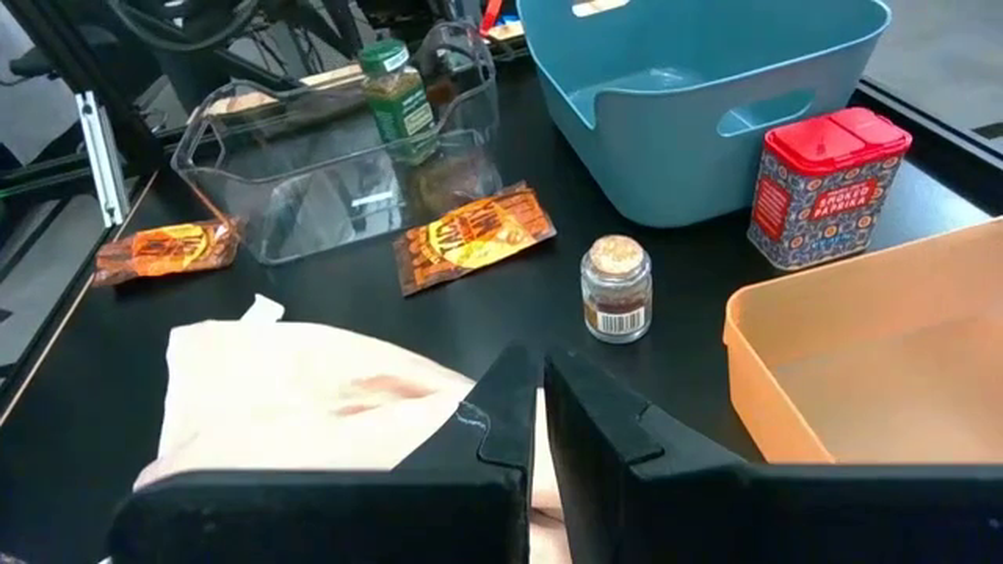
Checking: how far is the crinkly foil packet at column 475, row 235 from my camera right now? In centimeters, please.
I'd estimate 39.6 centimeters.

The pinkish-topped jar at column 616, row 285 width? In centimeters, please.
Best guess: 4.0 centimeters.

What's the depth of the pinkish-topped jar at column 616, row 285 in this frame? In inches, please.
Estimated at 11.1 inches.

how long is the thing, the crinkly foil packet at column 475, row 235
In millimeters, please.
I make the crinkly foil packet at column 475, row 235 about 122 millimeters.

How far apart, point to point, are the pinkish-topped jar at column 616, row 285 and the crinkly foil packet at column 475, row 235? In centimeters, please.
Looks like 14.7 centimeters.

